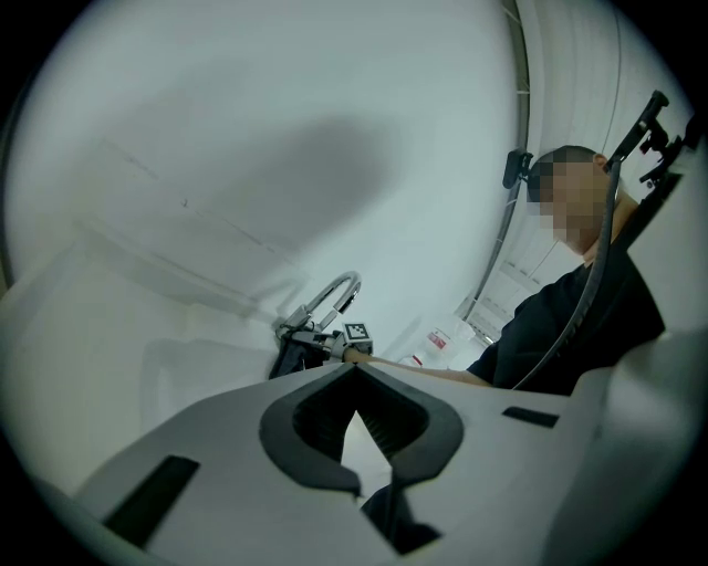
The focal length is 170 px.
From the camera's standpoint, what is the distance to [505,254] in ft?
6.247

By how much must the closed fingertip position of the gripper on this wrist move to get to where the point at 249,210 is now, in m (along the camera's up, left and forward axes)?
(0.190, 0.210, 0.167)

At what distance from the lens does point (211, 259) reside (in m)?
0.276

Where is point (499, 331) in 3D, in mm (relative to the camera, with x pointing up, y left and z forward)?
(-1574, -4565, 4156)

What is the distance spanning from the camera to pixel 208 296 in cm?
30.0

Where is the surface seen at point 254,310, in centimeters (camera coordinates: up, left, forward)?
(-7.5, 25.6, 39.1)

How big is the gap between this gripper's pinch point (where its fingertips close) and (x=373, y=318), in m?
0.741

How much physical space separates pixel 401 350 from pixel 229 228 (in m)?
1.847

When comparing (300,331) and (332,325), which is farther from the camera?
(332,325)

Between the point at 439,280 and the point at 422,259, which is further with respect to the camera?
the point at 439,280

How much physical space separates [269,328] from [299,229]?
27.2 cm

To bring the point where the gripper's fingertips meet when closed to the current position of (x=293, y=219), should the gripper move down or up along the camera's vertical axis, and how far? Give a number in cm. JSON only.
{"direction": "up", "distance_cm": 18.9}

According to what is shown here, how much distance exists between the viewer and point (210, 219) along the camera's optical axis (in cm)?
24.0

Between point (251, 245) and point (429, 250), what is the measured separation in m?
0.765

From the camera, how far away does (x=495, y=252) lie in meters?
2.145

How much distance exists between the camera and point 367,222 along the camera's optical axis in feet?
1.529

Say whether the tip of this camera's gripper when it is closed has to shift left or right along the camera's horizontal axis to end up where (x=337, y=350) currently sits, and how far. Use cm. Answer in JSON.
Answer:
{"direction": "left", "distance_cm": 4.3}

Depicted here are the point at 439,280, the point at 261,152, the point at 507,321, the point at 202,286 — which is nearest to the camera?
the point at 261,152

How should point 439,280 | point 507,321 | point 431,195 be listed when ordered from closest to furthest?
point 431,195
point 439,280
point 507,321

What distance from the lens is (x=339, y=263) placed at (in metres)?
0.490

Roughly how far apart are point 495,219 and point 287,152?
192.9 centimetres

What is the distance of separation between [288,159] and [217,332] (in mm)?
385

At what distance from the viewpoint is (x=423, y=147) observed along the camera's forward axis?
413 millimetres

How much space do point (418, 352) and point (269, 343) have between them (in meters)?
1.106

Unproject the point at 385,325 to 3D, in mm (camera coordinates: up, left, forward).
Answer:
(-271, -191, 988)

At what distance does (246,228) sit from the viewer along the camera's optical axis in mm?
291

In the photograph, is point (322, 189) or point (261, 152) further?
point (322, 189)
